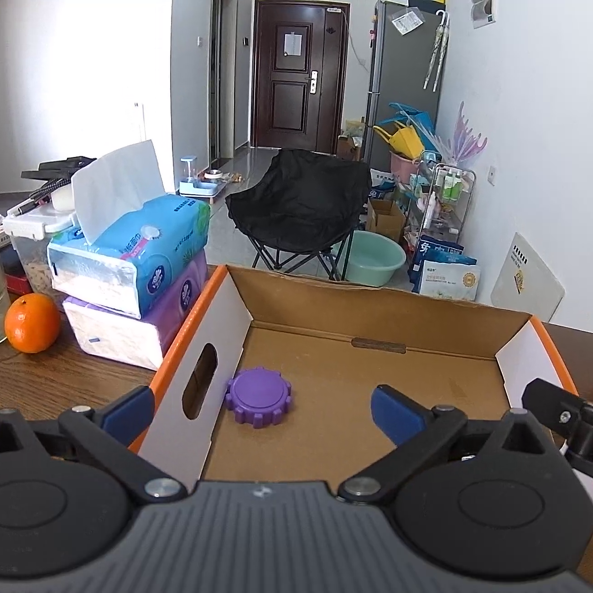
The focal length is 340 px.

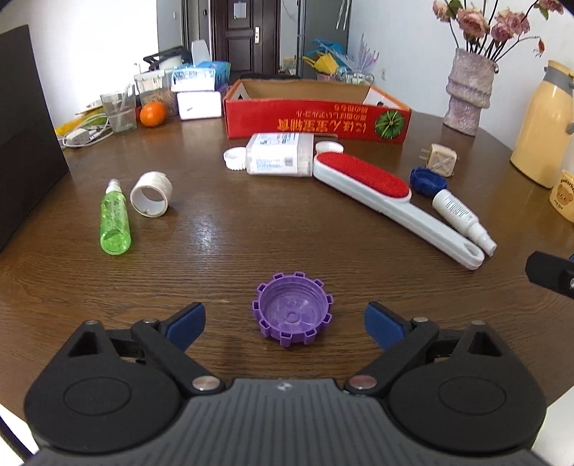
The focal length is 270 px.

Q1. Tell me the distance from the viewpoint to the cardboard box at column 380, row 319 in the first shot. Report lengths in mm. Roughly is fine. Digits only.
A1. 314

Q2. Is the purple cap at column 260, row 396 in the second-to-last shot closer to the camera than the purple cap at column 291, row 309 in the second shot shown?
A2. no

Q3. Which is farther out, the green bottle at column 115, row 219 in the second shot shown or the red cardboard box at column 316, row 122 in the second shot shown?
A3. red cardboard box

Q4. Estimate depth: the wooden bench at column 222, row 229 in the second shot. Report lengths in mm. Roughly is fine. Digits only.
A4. 262

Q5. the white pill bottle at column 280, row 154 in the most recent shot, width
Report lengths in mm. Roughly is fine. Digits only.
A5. 83

